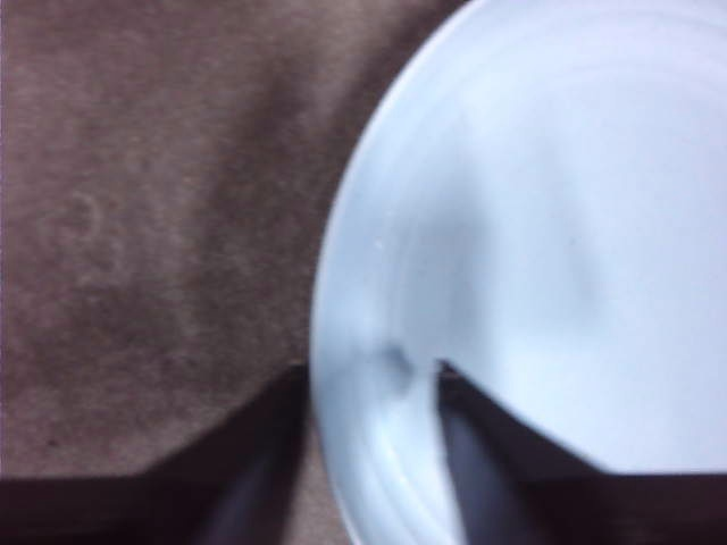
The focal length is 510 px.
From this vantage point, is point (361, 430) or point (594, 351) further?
point (594, 351)

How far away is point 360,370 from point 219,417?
1.57 inches

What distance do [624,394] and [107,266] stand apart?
14.5 cm

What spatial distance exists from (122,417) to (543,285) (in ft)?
0.38

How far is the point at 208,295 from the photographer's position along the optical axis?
133mm

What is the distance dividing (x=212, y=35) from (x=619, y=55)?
0.362 feet

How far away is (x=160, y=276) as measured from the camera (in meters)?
0.13

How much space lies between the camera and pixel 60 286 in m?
0.13

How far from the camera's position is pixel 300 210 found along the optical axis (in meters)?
0.14

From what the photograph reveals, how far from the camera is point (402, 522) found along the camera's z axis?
0.426ft

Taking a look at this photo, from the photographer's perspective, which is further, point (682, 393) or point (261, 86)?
point (682, 393)

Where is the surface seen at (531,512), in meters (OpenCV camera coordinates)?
(0.022, 0.034, 0.073)

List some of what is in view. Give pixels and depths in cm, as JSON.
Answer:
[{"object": "round light-blue plate", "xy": [544, 260], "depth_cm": 14.2}]

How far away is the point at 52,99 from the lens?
0.411 feet

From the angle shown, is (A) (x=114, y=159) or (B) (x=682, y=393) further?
(B) (x=682, y=393)

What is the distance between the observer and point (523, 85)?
0.14 meters

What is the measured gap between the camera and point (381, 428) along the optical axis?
4.99 inches

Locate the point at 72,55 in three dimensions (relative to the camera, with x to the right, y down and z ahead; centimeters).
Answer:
(-7.3, -5.3, 12.6)
